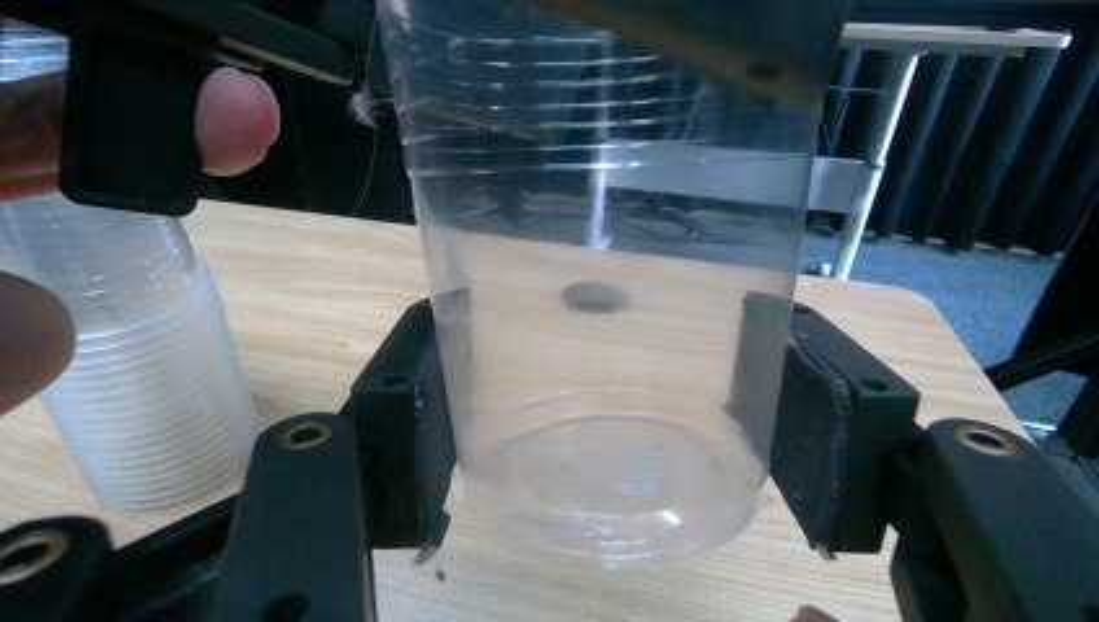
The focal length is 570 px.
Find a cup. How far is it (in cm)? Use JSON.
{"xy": [607, 172], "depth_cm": 6.4}
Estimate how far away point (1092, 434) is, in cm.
107.8
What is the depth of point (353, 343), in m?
0.356
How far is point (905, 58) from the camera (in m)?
1.352
